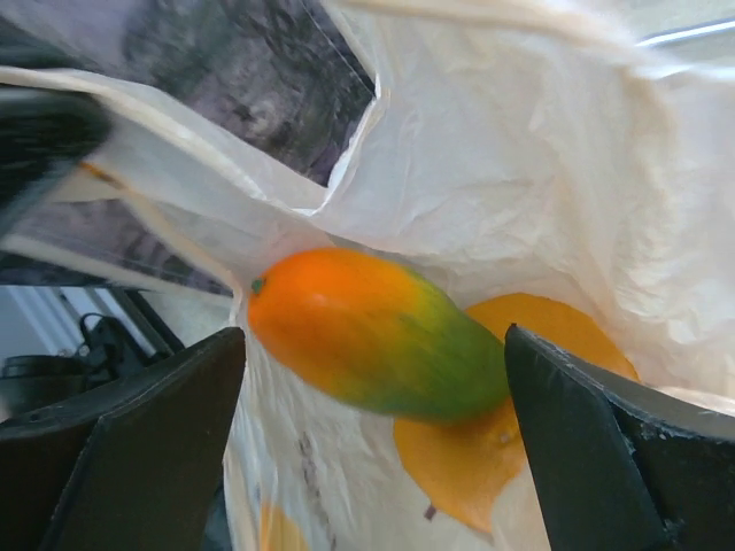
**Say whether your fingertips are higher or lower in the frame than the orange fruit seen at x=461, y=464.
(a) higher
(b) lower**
a

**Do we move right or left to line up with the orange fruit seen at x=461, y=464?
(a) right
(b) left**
a

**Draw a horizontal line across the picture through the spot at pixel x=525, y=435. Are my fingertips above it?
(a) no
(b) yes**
b

